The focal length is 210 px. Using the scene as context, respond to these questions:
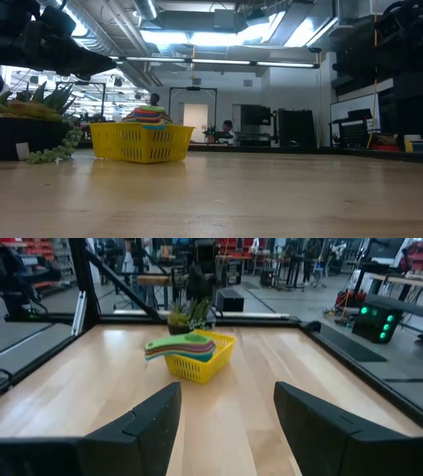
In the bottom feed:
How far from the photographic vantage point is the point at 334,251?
16.700 feet

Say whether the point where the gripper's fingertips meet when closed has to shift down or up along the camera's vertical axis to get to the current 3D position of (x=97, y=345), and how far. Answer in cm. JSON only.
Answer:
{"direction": "up", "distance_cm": 4.7}

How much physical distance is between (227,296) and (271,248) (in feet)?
12.48

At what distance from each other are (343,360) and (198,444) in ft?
1.43

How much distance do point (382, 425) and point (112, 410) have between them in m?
0.45

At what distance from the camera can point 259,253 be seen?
548.8 cm

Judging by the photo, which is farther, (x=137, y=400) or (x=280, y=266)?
(x=280, y=266)

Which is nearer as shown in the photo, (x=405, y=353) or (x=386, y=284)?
(x=405, y=353)

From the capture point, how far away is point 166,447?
7.9 cm

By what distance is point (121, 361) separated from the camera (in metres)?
0.50

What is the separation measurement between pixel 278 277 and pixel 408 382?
4.06 metres

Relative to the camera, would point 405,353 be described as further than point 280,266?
No

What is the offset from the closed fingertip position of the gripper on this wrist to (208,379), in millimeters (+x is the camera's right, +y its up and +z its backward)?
(-15, -31, -332)

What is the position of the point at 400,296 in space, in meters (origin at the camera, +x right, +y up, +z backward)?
(2.684, 0.836, -2.996)

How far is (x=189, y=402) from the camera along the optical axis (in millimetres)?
382

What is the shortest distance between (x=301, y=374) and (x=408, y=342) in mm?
3489

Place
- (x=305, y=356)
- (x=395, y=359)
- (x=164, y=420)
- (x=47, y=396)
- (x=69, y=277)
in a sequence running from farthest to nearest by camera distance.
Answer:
(x=69, y=277)
(x=395, y=359)
(x=305, y=356)
(x=47, y=396)
(x=164, y=420)

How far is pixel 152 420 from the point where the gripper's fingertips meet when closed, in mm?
53

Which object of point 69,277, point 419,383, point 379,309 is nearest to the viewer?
point 419,383

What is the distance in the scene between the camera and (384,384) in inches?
16.97

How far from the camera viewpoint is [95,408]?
14.07 inches

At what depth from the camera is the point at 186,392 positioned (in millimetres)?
408

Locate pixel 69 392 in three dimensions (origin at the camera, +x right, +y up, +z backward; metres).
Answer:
(-0.261, -0.068, -0.393)

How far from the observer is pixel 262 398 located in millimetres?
403

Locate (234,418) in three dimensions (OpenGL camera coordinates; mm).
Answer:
(40, -103, -350)

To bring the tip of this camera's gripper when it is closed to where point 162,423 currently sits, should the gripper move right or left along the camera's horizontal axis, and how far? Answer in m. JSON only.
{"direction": "left", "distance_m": 0.027}

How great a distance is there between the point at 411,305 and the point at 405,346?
519 mm
